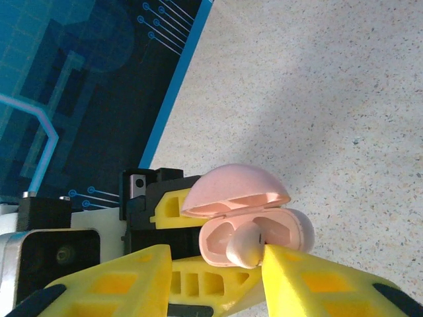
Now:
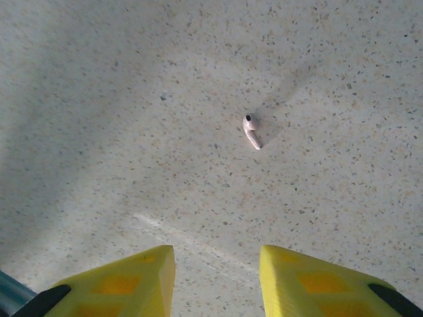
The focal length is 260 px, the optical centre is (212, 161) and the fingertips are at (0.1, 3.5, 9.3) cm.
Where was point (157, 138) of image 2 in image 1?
[351, 175]
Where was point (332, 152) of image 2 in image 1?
out of view
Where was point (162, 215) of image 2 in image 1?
[361, 247]
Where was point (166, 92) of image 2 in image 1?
[359, 137]
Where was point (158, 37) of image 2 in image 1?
[349, 100]
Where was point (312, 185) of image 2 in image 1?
out of view
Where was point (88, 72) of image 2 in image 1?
[289, 135]
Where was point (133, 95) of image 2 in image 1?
[327, 145]
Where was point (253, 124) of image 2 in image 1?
out of view
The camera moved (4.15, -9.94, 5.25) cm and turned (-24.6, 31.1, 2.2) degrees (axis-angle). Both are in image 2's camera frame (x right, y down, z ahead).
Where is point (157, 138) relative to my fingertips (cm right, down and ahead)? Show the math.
Match in image 1: (351, 175)
Lens distortion: small
Without the rotation = (351, 175) rotated by (24.6, -31.1, -2.2) degrees = (199, 59)
Shift in y = 59 - 138 = -79 px
Pixels from centre = 59 - 161 = -102 px
Depth = (focal length * move down - pixels from centre * move ahead) / shift = (260 * (-9.94) - (-102) * 5.25) / (-79) = (-2584.4 - (-535.5)) / (-79) = -2048.9 / (-79) = 25.9 cm
Right of the camera = (x - centre x) * depth / focal length = (157 - 212) * 25.9 / 260 = -5.5 cm
Down from the camera = (y - centre y) * depth / focal length = (138 - 161) * 25.9 / 260 = -2.3 cm
Offset = (right, down, depth) - fingertips = (-5.5, -2.3, 25.9) - (0.1, 3.5, 9.3) = (-5.6, -5.8, 16.6) cm
Between the fingers? no
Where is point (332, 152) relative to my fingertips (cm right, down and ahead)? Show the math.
Match in image 1: out of view, so can't triangulate
Estimated depth: about 21.9 cm
Right of the camera = (x - centre x) * depth / focal length = (332 - 212) * 21.9 / 260 = 10.1 cm
Down from the camera = (y - centre y) * depth / focal length = (152 - 161) * 21.9 / 260 = -0.8 cm
Offset = (right, down, depth) - fingertips = (10.1, -0.8, 21.9) - (0.1, 3.5, 9.3) = (10.0, -4.3, 12.6) cm
Between the fingers? no
